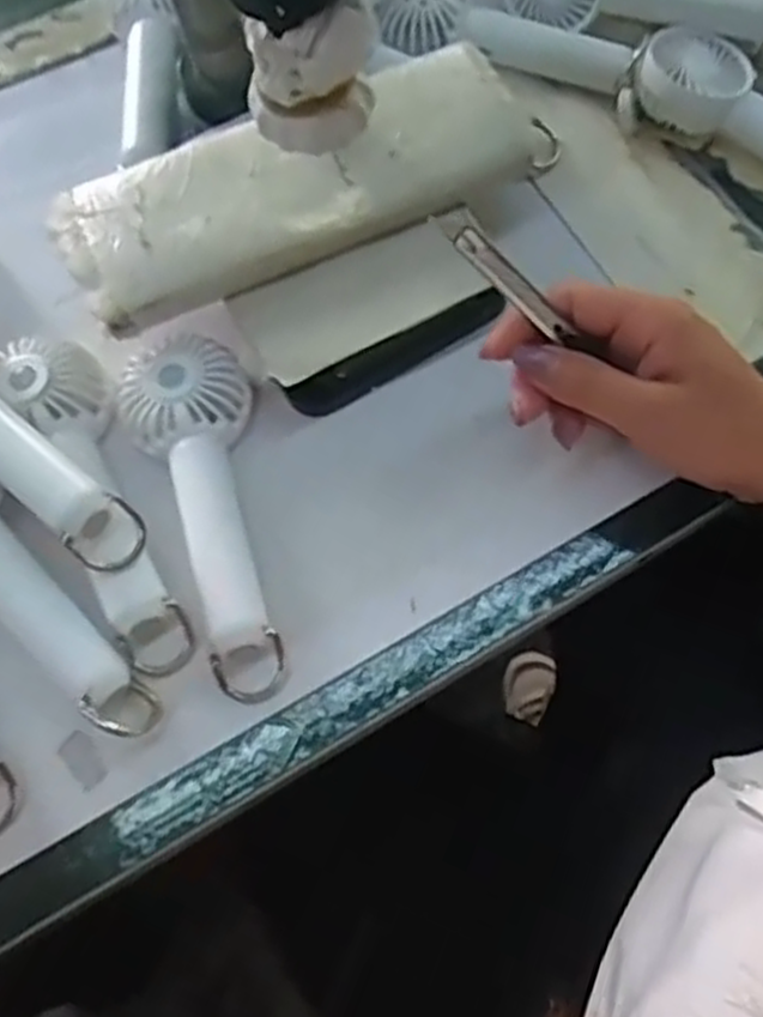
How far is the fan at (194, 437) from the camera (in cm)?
39.8
